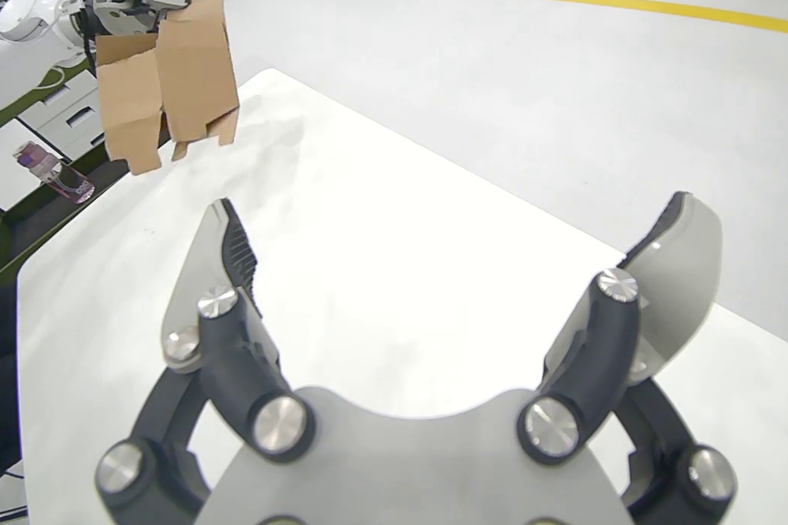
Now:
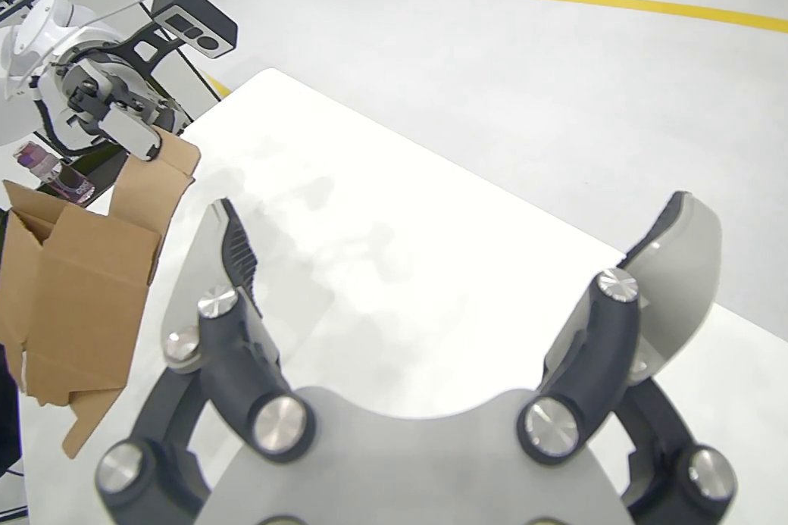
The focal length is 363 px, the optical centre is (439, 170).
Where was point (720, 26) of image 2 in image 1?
[720, 26]
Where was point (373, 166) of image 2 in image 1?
[373, 165]
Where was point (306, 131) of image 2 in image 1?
[305, 130]
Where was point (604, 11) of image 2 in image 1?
[604, 11]
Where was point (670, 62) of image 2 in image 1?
[670, 62]
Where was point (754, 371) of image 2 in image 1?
[754, 371]
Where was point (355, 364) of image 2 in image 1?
[354, 364]
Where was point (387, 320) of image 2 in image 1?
[386, 319]
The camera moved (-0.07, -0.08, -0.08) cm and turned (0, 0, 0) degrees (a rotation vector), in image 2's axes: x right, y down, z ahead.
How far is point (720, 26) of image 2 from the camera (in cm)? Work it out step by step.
Same point in image 1: (720, 26)
Lens distortion: too large to triangulate
Depth ≈ 141.9 cm
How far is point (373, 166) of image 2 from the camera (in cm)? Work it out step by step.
Same point in image 1: (373, 165)
Lens distortion: small
Corrected for the turn = (373, 165) rotated by (0, 0, 0) degrees = (373, 165)
Disparity in y = 165 - 166 = -1 px, too small to triangulate
Depth ≈ 48.2 cm
